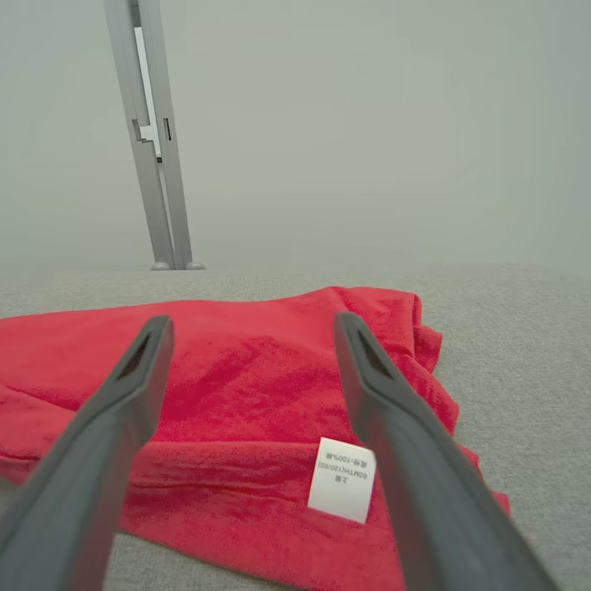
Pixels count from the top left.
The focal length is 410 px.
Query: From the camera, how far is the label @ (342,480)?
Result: 0.184 m
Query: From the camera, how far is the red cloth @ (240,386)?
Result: 0.237 m
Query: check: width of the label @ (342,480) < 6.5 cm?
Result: Yes
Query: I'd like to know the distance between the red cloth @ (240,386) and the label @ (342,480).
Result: 0.077 m
